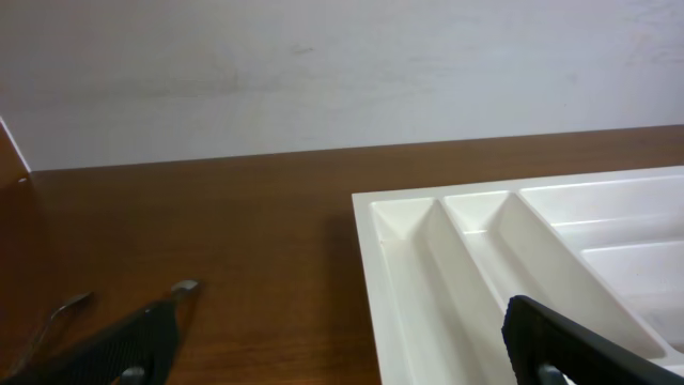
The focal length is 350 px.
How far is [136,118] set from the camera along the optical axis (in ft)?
1.859

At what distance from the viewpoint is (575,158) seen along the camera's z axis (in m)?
0.529

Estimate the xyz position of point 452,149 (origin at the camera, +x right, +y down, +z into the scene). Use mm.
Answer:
(183, -74, 582)

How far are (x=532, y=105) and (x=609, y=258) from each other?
13.63 inches

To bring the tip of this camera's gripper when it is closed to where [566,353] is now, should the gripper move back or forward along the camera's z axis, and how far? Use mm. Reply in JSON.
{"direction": "back", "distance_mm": 25}

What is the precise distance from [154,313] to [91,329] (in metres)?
0.294

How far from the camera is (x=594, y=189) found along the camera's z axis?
0.378 m

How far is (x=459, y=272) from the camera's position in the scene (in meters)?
0.318

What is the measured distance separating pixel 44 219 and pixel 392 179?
1.582 ft

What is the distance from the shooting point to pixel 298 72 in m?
0.549

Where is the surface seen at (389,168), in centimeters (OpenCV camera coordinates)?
(7.1, -3.9, 53.7)

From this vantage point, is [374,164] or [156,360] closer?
[156,360]

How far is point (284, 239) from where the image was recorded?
0.399 m

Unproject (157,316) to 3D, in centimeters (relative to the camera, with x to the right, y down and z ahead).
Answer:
(-4.6, 3.1, 8.6)

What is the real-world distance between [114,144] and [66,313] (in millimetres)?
355

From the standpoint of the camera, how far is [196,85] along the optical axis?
1.800 ft

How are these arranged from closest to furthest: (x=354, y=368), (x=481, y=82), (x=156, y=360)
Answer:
(x=156, y=360) → (x=354, y=368) → (x=481, y=82)

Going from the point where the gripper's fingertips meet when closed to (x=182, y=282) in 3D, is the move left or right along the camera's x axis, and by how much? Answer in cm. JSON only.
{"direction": "left", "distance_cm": 15.7}

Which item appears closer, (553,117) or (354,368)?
(354,368)

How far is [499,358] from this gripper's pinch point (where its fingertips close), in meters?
0.215

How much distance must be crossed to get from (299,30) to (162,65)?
21.9cm

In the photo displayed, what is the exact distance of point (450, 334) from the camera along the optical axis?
28.1 cm

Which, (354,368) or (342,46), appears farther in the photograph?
(342,46)

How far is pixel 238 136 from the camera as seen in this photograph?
0.590m

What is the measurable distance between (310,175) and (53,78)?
0.428 metres

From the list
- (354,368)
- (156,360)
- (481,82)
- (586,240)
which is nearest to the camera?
(156,360)

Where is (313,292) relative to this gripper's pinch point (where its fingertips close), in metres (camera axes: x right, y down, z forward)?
(-0.027, 0.059, 0.232)
